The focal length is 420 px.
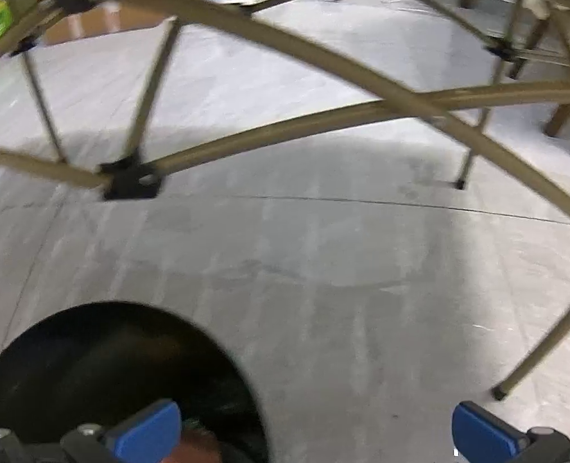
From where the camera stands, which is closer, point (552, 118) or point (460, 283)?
point (460, 283)

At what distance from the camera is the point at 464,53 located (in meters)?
1.307

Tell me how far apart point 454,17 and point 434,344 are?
0.483 m

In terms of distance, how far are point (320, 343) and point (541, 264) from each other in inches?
17.22

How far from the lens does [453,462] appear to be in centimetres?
43.2

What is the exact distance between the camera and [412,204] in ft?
2.432

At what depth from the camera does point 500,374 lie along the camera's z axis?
1.682 feet

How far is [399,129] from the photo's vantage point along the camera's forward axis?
908mm

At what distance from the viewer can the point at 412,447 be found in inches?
17.68

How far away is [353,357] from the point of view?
1.760 ft

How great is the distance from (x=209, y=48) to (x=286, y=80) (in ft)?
1.165

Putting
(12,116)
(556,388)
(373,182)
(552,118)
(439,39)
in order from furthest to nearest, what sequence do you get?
(439,39) → (12,116) → (552,118) → (373,182) → (556,388)

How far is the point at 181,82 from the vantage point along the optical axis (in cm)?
107.3

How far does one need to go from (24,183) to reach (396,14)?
1.514 metres

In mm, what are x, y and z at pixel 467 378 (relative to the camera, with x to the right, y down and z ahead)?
(252, 197, 510)

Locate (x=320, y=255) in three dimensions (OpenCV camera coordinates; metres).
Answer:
(0.056, 0.037, 0.656)

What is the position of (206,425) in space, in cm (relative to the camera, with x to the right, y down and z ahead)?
(-9.3, 21.4, 42.8)

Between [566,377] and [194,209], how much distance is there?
677 millimetres

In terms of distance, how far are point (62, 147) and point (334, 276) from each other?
25.33 inches

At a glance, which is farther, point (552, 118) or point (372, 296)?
point (552, 118)

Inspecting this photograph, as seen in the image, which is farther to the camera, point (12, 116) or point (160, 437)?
point (12, 116)

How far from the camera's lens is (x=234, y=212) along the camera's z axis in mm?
720

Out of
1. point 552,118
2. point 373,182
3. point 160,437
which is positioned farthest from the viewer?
point 552,118
